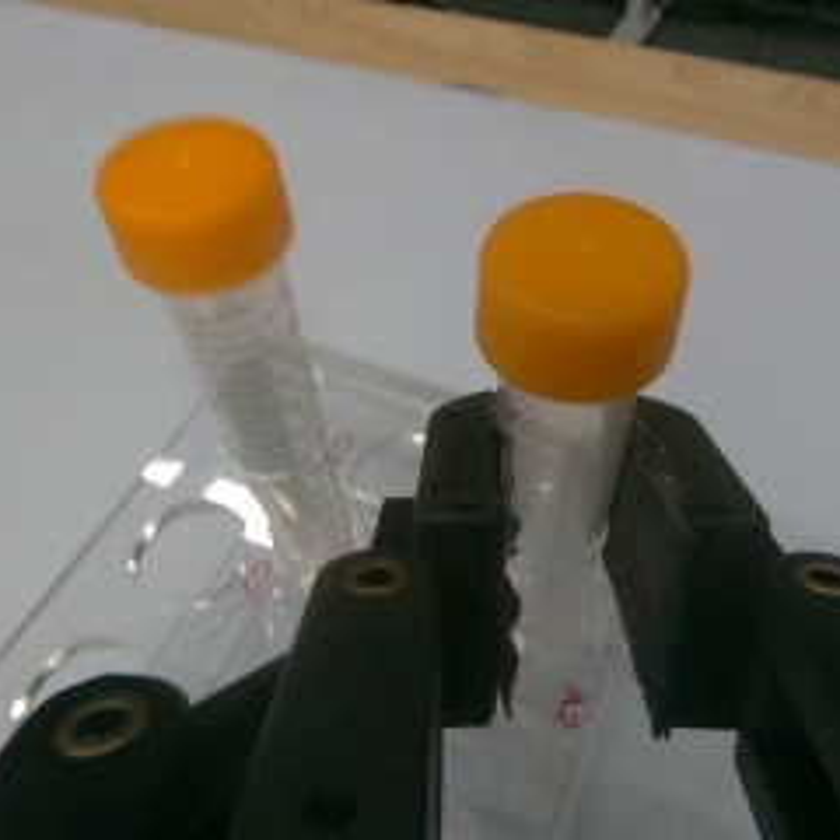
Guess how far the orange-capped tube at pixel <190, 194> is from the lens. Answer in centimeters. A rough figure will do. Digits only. 8
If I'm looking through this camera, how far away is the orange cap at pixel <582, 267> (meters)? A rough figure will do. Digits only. 0.06
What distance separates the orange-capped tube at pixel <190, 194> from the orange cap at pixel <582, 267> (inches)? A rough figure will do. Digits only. 2
